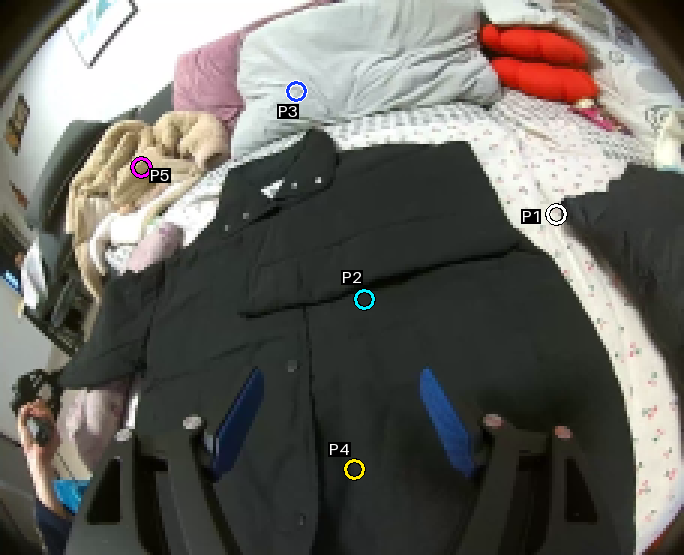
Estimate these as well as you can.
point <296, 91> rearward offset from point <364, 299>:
9.2 in
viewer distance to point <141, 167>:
26.3 in
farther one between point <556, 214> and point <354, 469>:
point <556, 214>
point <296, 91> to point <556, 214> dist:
25.6 in
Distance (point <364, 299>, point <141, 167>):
38.9 in
